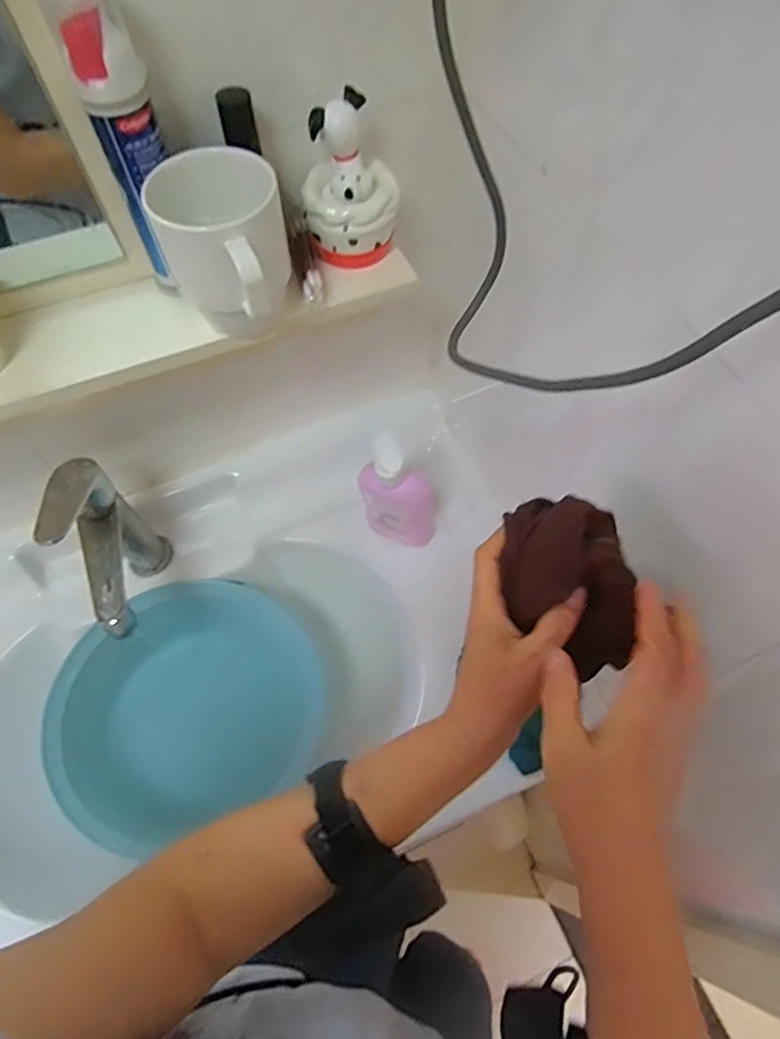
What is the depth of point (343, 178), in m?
0.393
